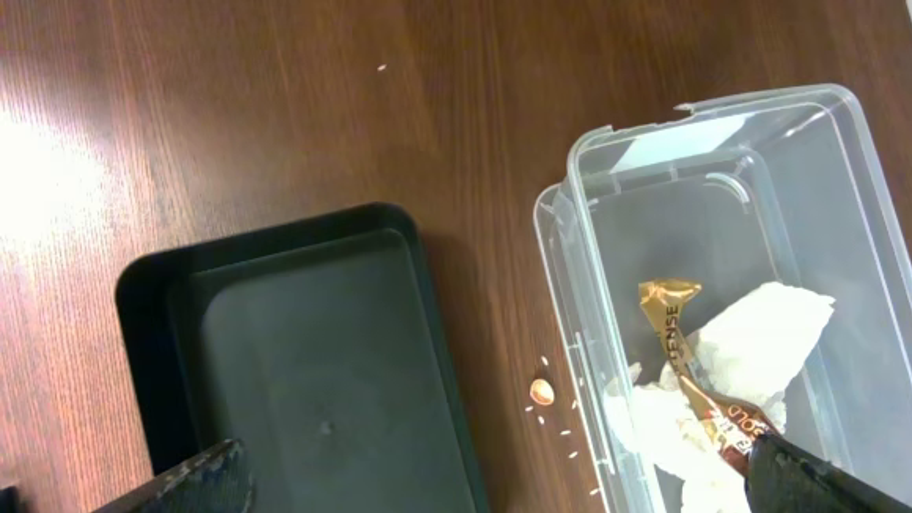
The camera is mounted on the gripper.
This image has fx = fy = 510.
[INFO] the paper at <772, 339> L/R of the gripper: right
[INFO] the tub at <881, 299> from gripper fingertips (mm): 333
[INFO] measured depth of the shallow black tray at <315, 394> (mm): 351
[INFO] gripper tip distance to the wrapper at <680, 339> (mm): 302
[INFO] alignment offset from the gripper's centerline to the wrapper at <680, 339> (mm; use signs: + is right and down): [127, 125]
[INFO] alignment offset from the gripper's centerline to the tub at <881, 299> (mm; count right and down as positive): [241, 78]
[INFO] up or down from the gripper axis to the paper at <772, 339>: down
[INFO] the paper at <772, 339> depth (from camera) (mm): 364
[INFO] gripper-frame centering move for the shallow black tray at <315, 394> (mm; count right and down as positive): [-130, 150]
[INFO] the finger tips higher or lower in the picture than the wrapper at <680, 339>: lower
